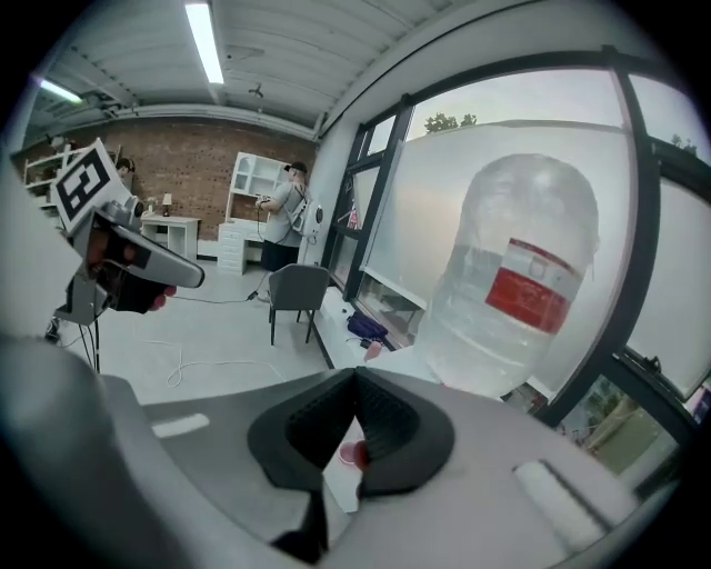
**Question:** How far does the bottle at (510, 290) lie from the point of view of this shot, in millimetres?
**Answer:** about 178 mm

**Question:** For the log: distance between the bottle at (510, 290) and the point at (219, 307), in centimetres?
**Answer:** about 216.4 cm

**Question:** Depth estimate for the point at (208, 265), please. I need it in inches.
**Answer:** about 90.5 in

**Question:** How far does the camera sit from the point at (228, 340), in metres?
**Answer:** about 1.206 m

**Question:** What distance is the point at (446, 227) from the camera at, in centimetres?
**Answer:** about 91.8 cm

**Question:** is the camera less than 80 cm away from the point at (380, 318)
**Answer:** nope

